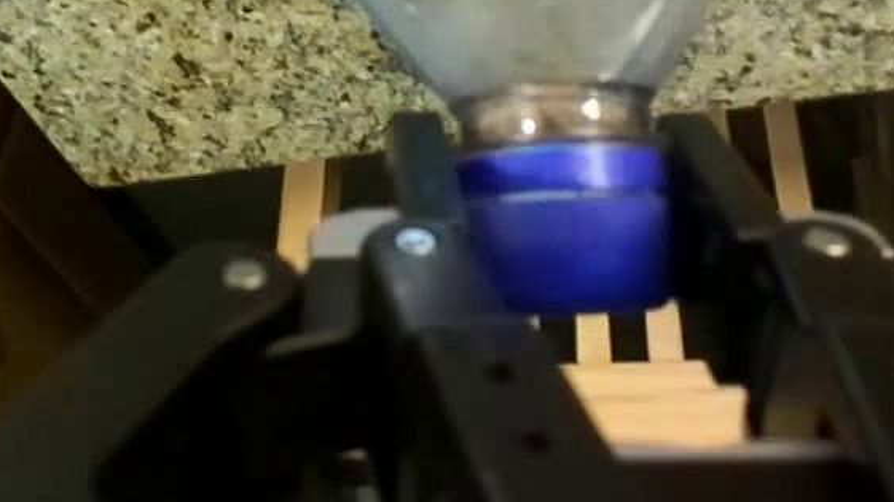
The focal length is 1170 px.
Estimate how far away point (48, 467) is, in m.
0.092
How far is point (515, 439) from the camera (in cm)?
9.0
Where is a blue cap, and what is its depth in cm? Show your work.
Location: (566, 200)
Opposite edges: (559, 143), (572, 313)
Apparent size = √((572 − 559)² + (313 − 143)²) = 170 px
Real size ≈ 2.2 cm
Distance from the camera = focal length × real size / apparent size = 1170 × 2.2 / 170 = 15.1 cm
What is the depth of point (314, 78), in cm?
59.7
